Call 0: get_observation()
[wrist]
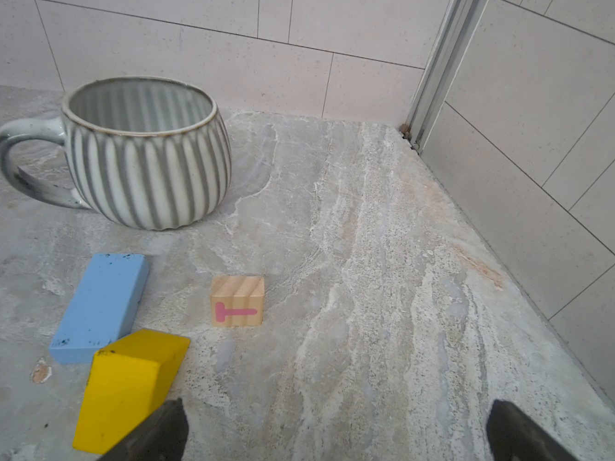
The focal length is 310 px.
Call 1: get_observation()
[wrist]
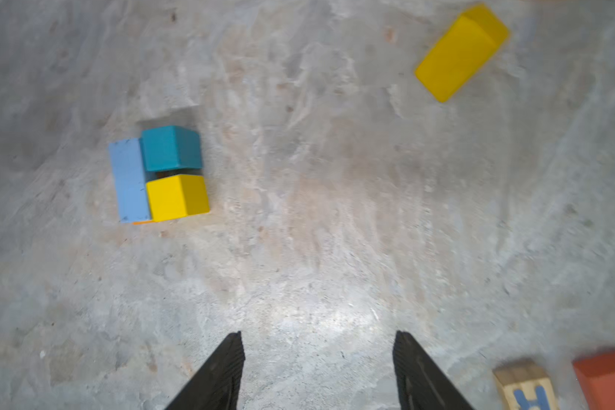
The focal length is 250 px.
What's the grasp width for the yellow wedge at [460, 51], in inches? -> 1.2 in
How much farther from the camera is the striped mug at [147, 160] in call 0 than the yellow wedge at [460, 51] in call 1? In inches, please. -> 1.1 in
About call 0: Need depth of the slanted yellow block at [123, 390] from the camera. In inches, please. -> 5.5 in
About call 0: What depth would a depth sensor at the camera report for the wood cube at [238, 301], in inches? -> 7.1 in
